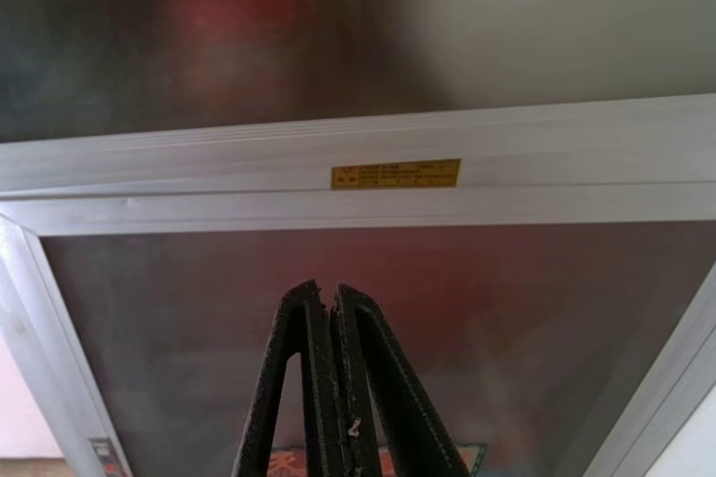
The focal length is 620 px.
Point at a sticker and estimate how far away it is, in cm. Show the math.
Position in the image: (413, 173)
Endpoints: (331, 177), (458, 173)
Span in the image = √((458 − 331)² + (177 − 173)²) = 127 px
Actual span ≈ 8.9 cm
Depth = focal length × actual span ÷ span in the image = 620 × 8.9 ÷ 127 = 43.4 cm
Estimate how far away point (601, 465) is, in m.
0.71
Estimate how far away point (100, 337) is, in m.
0.58
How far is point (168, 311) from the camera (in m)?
0.55
